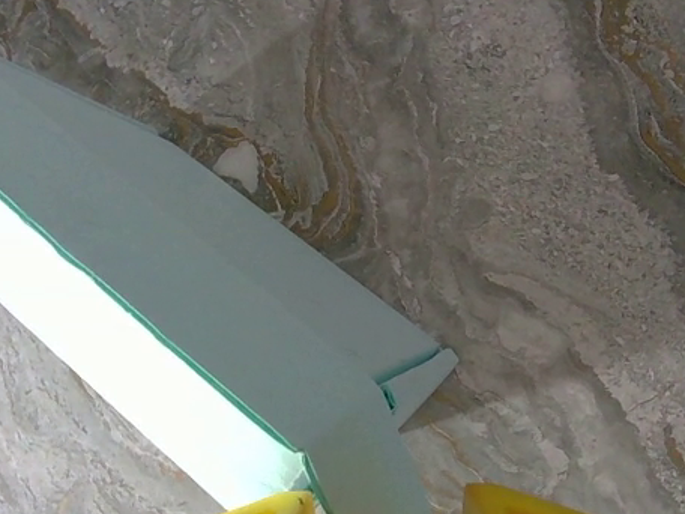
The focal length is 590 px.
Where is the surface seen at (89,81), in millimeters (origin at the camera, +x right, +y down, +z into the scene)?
(-111, -77, 271)

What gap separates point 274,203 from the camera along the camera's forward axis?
9.43 inches

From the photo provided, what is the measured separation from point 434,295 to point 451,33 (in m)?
0.101

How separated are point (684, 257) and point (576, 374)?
0.055 m

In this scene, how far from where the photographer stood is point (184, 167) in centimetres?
22.5

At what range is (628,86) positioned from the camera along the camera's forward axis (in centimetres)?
20.8

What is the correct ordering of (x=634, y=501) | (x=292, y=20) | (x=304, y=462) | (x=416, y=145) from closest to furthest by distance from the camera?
1. (x=304, y=462)
2. (x=634, y=501)
3. (x=416, y=145)
4. (x=292, y=20)

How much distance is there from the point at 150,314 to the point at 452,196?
0.149 meters

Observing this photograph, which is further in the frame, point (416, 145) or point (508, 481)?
point (416, 145)

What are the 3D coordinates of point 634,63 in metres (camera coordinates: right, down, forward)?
(0.106, -0.070, 0.209)

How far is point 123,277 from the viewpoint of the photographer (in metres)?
0.098

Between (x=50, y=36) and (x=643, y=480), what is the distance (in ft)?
1.008

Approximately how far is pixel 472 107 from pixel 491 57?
20 millimetres

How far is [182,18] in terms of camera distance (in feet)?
0.861

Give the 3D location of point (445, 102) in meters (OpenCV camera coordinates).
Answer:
(0.040, -0.059, 0.226)

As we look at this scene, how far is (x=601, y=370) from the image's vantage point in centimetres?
19.8

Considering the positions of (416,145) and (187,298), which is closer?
(187,298)

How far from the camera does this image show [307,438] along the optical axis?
87 millimetres

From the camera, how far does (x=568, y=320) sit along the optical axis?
0.203 meters

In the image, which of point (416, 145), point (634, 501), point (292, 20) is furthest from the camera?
point (292, 20)

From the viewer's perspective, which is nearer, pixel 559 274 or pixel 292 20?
pixel 559 274

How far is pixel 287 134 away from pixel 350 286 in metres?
0.071

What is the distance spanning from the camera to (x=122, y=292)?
0.311 ft
